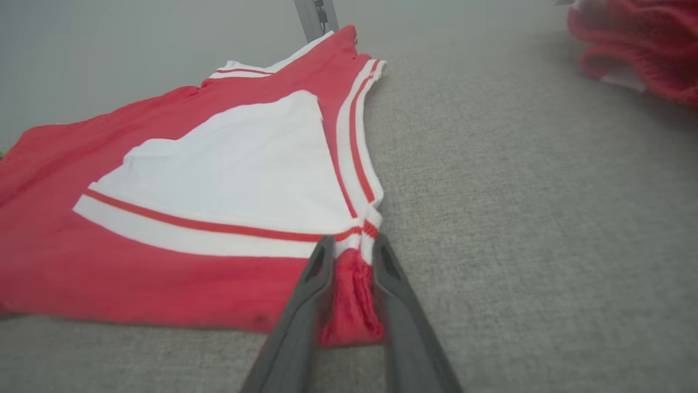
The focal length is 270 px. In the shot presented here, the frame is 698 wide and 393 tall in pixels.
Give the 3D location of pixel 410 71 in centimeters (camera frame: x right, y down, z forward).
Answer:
(4.2, -10.1, 18.3)

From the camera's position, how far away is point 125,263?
0.353ft

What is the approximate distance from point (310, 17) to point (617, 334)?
60.9 cm

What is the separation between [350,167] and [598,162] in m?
0.10

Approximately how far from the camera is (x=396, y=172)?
0.12 meters

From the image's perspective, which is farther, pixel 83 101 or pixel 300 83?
pixel 83 101

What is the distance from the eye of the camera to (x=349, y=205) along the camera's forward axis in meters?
0.11

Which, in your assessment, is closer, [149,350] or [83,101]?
[149,350]

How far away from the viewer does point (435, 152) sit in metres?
0.12

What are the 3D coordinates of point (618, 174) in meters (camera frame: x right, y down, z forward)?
(0.100, -0.016, 0.095)

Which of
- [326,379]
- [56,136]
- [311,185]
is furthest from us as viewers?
[56,136]

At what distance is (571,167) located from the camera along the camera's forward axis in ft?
0.33

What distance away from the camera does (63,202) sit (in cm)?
15.1

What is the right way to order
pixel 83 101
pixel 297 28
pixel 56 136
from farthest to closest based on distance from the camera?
1. pixel 83 101
2. pixel 297 28
3. pixel 56 136

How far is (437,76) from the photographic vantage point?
0.556 ft

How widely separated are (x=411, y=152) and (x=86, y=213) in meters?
0.17

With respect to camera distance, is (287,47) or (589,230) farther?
(287,47)

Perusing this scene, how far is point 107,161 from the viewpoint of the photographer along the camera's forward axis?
0.18 metres

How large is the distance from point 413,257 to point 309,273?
0.119 feet

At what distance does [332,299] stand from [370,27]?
1.908 feet

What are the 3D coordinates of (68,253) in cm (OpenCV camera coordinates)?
(-12.8, 1.6, 11.8)

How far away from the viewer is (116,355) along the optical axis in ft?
0.31

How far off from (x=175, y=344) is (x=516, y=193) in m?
0.14
